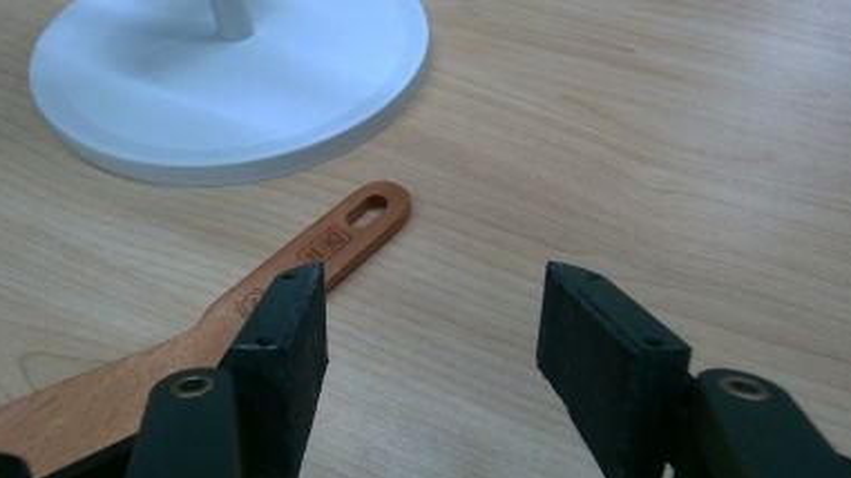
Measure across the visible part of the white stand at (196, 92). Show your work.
True size ≈ 18.4 cm
Opposite edges: (34, 92), (414, 92)
Size in pixels = 414 - 34 = 380 px
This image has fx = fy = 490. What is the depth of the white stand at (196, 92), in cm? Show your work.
Depth = focal length · true size / size in pixels = 490 · 18.4 / 380 = 23.7 cm
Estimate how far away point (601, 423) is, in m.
0.079
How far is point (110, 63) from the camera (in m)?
0.248
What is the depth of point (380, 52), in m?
0.250
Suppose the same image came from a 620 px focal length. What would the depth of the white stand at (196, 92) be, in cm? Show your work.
Depth = focal length · true size / size in pixels = 620 · 18.4 / 380 = 30.0 cm
